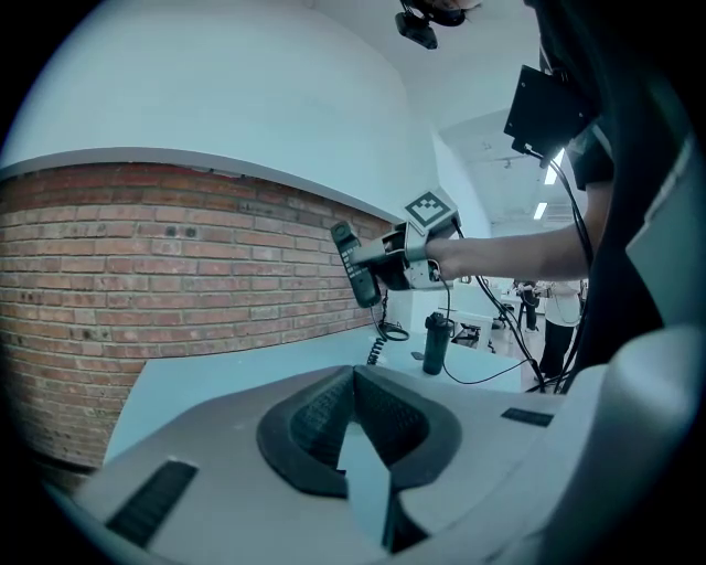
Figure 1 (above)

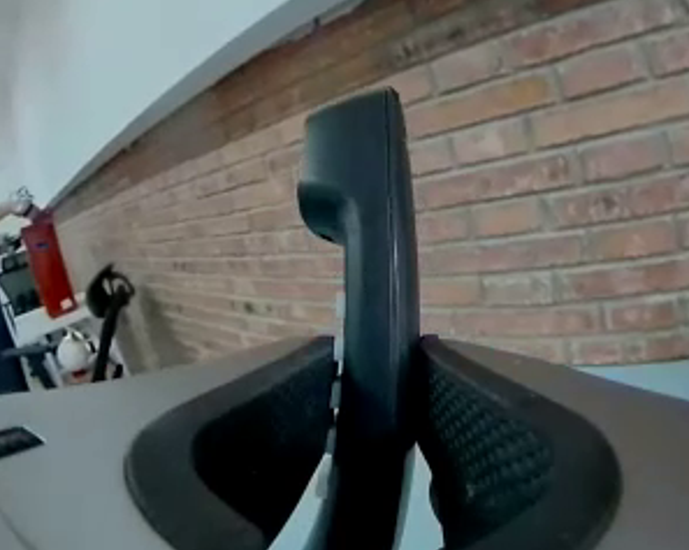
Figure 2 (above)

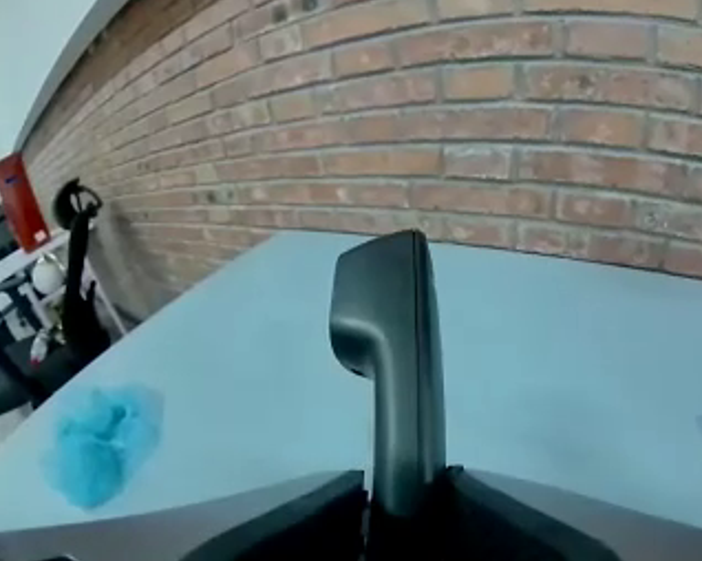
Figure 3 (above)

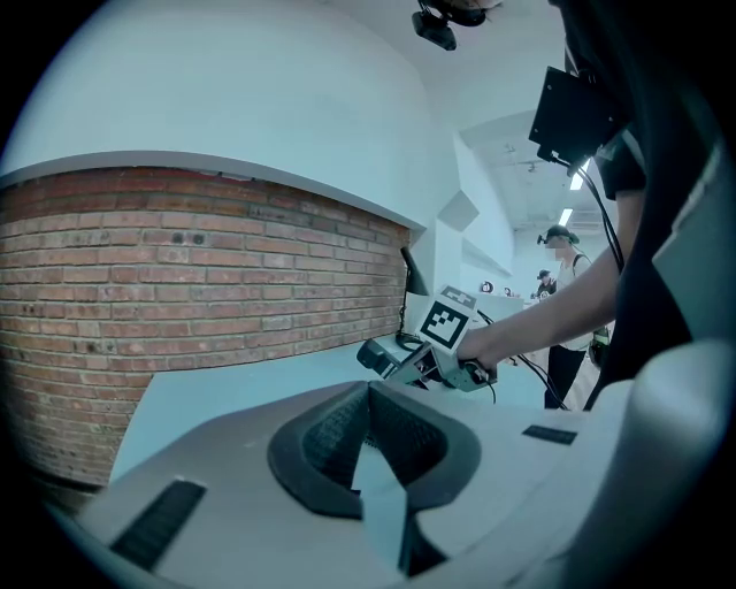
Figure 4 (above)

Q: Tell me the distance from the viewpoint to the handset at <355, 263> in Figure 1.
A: Close to 287mm.
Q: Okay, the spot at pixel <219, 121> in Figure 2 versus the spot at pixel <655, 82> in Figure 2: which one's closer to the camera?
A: That's the spot at pixel <655, 82> in Figure 2.
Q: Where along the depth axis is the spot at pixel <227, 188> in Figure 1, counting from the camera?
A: 469mm from the camera.
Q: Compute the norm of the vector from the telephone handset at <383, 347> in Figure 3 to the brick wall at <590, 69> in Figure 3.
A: ~466mm
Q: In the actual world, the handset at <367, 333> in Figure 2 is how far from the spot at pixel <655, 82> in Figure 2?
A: roughly 466mm
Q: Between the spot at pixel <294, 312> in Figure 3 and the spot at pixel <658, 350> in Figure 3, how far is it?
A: Best guess: 458mm.
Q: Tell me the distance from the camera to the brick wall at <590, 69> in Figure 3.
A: Approximately 324mm.
